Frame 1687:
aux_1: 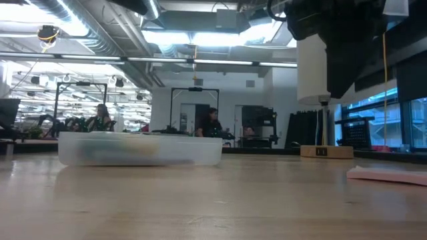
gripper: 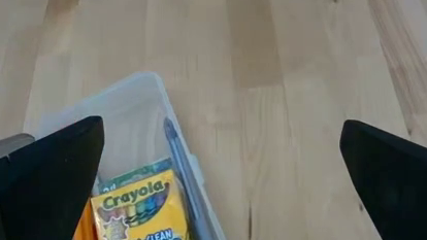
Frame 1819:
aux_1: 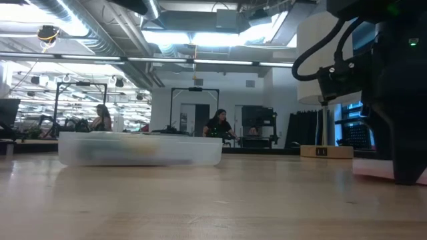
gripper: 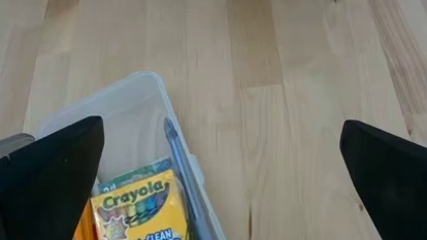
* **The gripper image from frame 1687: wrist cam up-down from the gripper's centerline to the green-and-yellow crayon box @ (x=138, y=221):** Down: 140 mm.
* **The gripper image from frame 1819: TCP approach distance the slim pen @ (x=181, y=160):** 163 mm.
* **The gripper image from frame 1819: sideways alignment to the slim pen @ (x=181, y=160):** Left: 21 mm.
